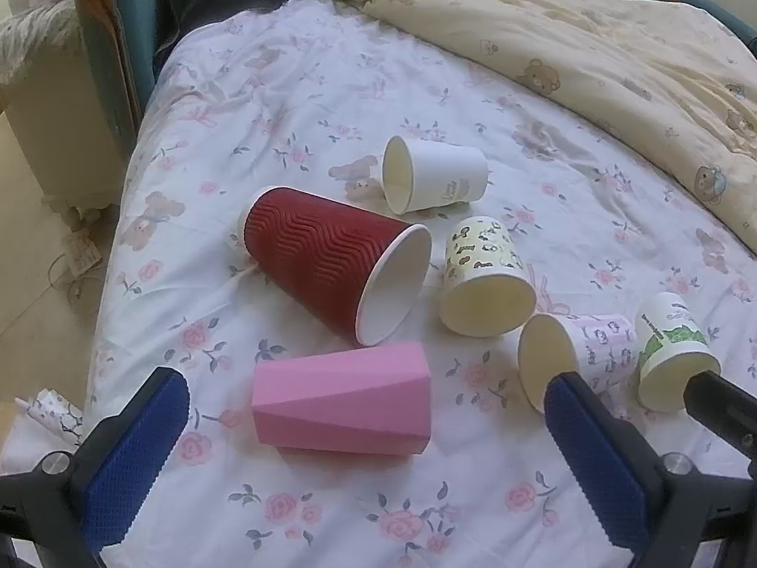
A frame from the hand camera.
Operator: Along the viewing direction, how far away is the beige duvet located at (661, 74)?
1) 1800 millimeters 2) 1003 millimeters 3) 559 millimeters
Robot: 3)
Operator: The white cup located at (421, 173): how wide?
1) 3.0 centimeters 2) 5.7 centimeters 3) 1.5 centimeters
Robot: 2)
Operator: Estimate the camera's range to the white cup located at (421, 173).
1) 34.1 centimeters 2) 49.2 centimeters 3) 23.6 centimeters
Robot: 1)
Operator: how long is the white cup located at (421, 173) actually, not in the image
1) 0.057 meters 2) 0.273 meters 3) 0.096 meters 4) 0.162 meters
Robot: 3)
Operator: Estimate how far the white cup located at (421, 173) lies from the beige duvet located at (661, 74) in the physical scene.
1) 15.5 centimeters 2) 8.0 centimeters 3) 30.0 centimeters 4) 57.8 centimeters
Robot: 4)
